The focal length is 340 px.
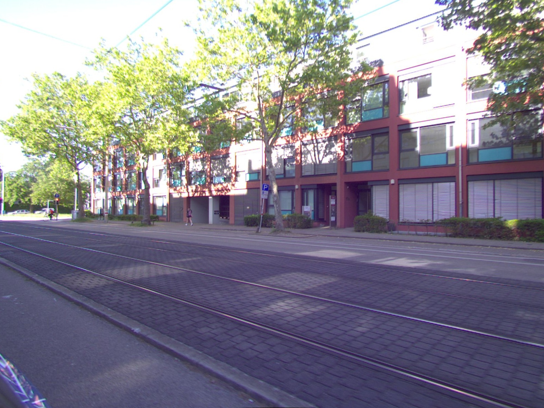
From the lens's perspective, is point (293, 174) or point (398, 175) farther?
point (293, 174)

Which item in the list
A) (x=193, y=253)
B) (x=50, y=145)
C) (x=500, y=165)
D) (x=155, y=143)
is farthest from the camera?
(x=50, y=145)

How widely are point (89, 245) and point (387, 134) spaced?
17189mm

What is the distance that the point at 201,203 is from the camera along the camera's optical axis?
37.4 metres

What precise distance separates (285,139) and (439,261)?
18.8m

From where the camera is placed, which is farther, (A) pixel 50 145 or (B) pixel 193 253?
(A) pixel 50 145

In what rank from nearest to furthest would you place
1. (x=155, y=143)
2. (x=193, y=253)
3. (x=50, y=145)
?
1. (x=193, y=253)
2. (x=155, y=143)
3. (x=50, y=145)

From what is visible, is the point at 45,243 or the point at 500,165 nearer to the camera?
the point at 45,243

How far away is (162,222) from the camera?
37590 millimetres

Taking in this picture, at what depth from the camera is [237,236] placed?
19472 mm

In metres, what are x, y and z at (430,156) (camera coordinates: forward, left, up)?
(19.15, -9.10, 2.62)

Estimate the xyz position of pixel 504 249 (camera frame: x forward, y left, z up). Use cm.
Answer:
(1234, -862, -162)

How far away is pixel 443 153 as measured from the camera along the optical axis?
1866 centimetres

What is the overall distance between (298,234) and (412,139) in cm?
1135

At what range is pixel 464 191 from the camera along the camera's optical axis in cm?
1771

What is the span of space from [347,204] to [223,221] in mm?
15161

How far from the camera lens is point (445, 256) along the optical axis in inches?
416

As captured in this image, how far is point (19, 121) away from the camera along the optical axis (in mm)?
35276

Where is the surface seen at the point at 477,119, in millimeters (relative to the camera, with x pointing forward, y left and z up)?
(17514, -10788, 4315)

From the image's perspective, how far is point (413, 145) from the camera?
24.0 meters

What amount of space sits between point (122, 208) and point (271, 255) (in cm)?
4148

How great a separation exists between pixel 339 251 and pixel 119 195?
42538mm

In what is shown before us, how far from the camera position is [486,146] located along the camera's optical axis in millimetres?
17248
